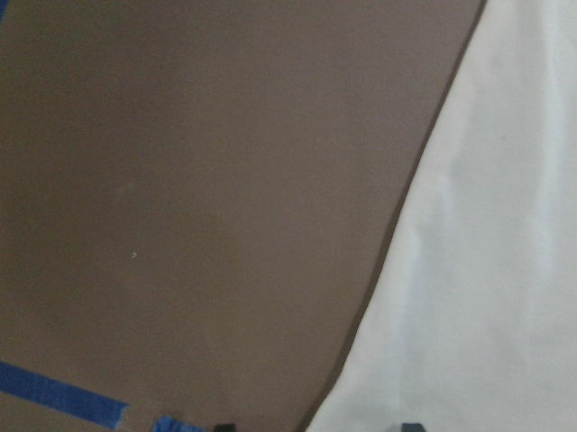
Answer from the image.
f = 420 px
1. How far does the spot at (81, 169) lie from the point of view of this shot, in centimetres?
About 14.8 centimetres
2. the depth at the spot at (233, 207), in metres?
About 0.149 metres
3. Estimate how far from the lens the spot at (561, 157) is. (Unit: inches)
About 6.0 inches
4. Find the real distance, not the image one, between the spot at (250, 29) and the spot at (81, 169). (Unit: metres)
About 0.078 metres
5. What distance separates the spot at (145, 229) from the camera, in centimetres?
About 14.8 centimetres
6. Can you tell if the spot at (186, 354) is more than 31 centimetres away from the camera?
No
